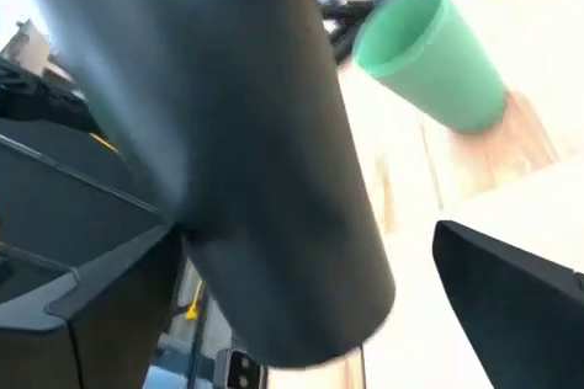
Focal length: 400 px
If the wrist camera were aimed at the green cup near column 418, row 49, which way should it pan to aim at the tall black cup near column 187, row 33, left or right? Left
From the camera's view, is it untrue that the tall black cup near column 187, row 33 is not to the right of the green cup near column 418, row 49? No
